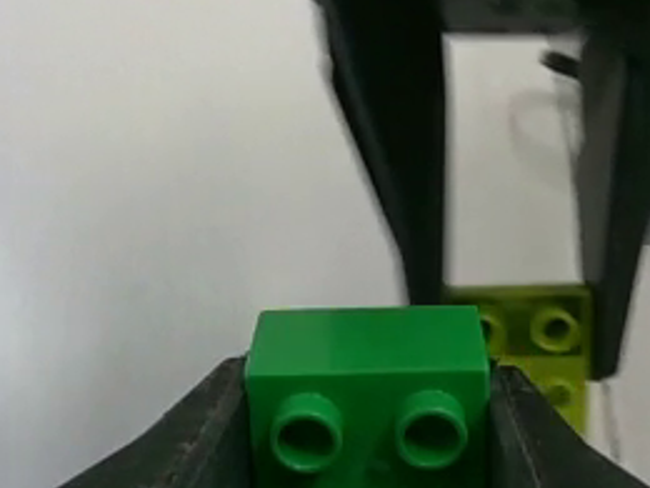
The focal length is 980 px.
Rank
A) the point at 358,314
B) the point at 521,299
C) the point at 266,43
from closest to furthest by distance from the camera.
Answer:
the point at 358,314
the point at 521,299
the point at 266,43

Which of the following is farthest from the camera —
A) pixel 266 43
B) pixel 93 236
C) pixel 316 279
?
pixel 266 43

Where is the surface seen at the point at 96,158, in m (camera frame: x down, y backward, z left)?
(-0.037, -0.439, 0.099)

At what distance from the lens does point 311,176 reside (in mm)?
483

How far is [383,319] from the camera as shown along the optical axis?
138mm

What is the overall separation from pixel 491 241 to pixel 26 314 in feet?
0.778

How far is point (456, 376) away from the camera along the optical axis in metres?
0.125

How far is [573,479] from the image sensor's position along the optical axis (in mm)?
95

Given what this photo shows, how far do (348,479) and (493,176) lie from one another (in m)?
0.418

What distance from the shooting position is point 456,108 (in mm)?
546

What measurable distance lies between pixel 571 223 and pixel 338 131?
0.144 m

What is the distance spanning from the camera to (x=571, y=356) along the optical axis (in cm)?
20.9

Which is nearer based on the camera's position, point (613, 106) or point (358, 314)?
point (358, 314)

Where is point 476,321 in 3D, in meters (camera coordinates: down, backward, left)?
(0.011, -0.137, -0.021)

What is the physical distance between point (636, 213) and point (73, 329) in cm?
26.7

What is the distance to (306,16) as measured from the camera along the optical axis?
1.741ft

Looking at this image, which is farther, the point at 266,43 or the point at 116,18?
the point at 266,43

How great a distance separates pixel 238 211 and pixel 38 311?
103 millimetres

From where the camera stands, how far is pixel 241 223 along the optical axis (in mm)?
454

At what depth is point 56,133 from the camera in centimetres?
43.7

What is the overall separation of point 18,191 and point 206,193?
3.18 inches

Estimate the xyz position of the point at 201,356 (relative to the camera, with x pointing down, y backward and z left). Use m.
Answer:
(0.047, -0.416, 0.051)

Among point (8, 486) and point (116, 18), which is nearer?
point (8, 486)
